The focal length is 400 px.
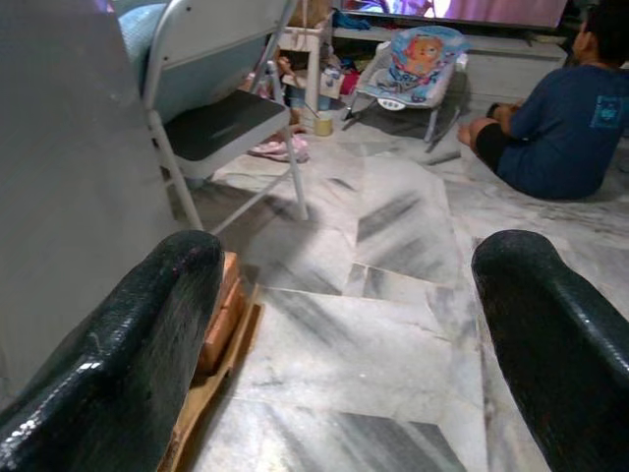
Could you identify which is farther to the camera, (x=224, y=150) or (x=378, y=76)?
(x=378, y=76)

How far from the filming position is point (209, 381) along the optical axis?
840 mm

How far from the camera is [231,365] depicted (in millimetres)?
824

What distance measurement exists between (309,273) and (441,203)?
596mm

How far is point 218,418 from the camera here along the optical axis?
0.811 m

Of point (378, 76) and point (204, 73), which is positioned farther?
point (378, 76)

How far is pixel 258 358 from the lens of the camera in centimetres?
91.8

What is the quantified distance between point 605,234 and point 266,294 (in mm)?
1160

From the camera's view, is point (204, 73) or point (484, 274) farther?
point (204, 73)

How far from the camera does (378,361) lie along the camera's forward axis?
932 mm

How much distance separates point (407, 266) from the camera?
1.167m

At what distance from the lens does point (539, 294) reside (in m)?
0.076

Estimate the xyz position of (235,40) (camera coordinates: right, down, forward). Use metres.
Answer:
(-0.168, -0.405, 0.838)

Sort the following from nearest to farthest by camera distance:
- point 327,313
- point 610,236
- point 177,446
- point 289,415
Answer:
point 177,446 → point 289,415 → point 327,313 → point 610,236

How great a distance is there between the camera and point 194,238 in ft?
0.292

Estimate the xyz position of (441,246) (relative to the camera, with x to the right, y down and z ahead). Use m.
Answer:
(0.399, 0.046, 1.242)

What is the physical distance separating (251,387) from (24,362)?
0.529 metres

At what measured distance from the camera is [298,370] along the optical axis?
90.3 centimetres

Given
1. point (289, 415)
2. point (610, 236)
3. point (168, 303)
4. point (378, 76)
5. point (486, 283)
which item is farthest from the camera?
point (378, 76)

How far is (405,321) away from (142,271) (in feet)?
3.314

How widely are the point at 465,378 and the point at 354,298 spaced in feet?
1.078

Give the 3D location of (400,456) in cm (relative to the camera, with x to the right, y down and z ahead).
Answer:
(17.1, 44.7, 78.3)

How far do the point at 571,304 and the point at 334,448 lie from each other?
832mm
